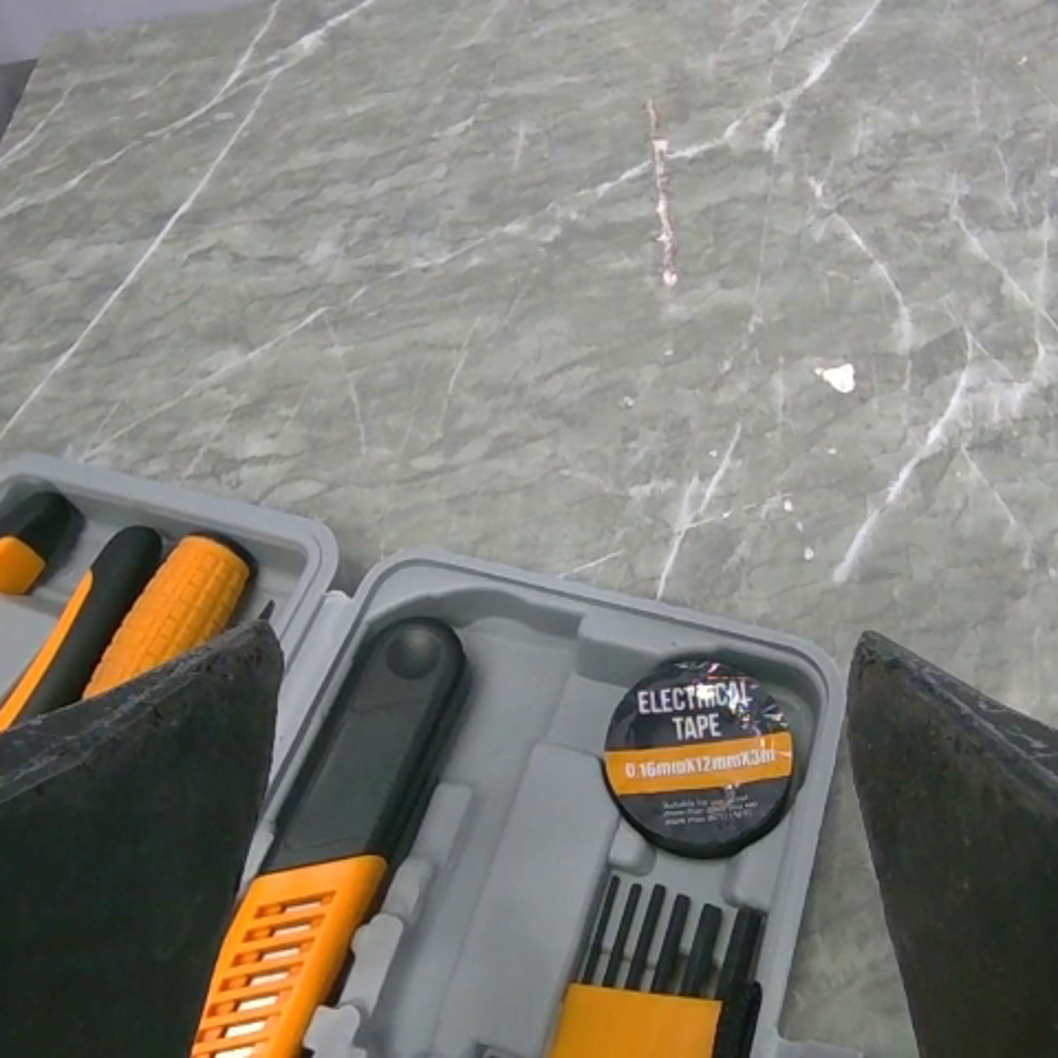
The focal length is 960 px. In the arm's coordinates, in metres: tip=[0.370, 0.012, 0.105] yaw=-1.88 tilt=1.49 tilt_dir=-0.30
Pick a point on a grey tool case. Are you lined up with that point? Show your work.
Grey tool case: pixel (470, 937)
Going straight down, the gripper lands at: (616, 800)
Offset right in the picture ~ -0.031 m
Offset up in the picture ~ -0.027 m
Picture right, in the arm's axes = (cos(yaw), sin(yaw)) = (cos(-1.88), sin(-1.88)) = (-0.304, -0.953)
Picture up, in the arm's axes = (-sin(yaw), cos(yaw)) = (0.953, -0.304)
Move = offset right * picture right + offset up * picture up = -0.031 * (-0.304, -0.953) + (-0.027) * (0.953, -0.304) = (-0.016, 0.038) m
Target = tip + move = (0.370, 0.012) + (-0.016, 0.038) = (0.354, 0.050) m
Length of the move = sqrt((-0.016)**2 + 0.038**2) = 0.041 m
Lined up (within 0.02 m)? 0.041 >= 0.02, so no
